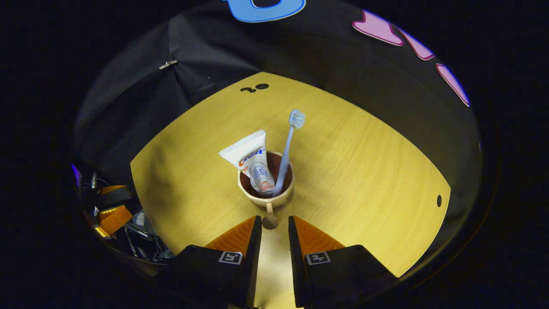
Question: What's the spatial distance between the surface at (274, 249) and the surface at (228, 107), in mm? Just the number.
Answer: 476

Question: Which has the larger distance to the camera, the surface at (274, 249) or the surface at (389, 142)?
Answer: surface at (389, 142)

Question: Camera-to-surface at (352, 205) range, in mm? Just the number.
Answer: 241

Question: Could you estimate how far the surface at (340, 249) is from the camera, in mm? Just the number.
Answer: 65

Question: I'd like the distance from the camera to the surface at (362, 105). (in mm) Just the number.
Answer: 373

Question: depth check: the surface at (342, 222) beyond the surface at (228, 107)? True or false?
Answer: false

Question: Length of the straight line joining the surface at (340, 249) and the surface at (342, 222), in mm? Just the number.
Answer: 200

Question: How distant is the surface at (389, 142) from the surface at (352, 205), in mm? Just the number.
Answer: 261

